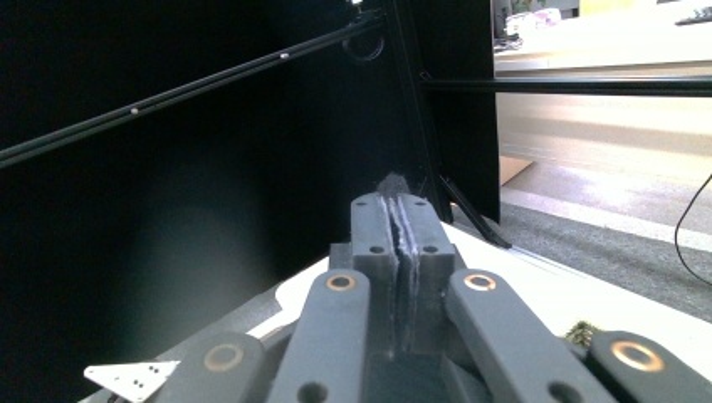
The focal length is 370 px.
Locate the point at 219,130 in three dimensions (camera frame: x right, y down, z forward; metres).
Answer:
(-0.478, -0.246, 1.279)

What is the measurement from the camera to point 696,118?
1.11 metres

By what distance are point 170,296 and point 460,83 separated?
134.8 centimetres

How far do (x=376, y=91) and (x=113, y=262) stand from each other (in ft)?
3.91

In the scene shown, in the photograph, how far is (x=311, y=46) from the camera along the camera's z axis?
53.70 inches

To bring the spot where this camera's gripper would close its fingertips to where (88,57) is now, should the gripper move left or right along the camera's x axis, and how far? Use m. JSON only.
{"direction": "left", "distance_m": 0.778}

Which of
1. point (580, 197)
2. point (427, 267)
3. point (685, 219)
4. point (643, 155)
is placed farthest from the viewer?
point (580, 197)

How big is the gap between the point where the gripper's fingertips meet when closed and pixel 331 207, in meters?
1.52

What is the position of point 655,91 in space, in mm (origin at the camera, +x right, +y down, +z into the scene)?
(715, -259, 861)

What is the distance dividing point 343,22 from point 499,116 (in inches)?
32.75

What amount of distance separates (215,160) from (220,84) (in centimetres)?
26.2

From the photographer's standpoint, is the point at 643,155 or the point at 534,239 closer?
the point at 643,155

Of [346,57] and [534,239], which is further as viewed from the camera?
[534,239]

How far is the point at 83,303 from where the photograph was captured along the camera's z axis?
1.22 m

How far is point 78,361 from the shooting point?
127.1 centimetres

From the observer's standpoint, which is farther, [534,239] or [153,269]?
[534,239]

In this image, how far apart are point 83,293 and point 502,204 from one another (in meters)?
1.82

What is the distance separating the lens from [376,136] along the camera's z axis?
163.5 cm

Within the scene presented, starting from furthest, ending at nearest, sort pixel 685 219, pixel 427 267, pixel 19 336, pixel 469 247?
pixel 685 219, pixel 19 336, pixel 469 247, pixel 427 267

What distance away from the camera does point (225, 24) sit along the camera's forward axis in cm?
120.7

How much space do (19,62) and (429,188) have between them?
59.89 inches

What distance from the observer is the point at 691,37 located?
3.575ft

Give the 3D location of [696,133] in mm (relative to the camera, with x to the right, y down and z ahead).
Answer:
(1060, -207, 1127)

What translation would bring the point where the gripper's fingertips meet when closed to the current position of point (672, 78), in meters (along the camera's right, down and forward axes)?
(0.723, -0.288, 0.723)

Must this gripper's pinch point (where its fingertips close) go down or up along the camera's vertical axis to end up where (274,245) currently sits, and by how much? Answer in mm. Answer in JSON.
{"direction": "down", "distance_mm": 186}

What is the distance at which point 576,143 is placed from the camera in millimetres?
1459

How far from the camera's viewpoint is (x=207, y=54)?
1200mm
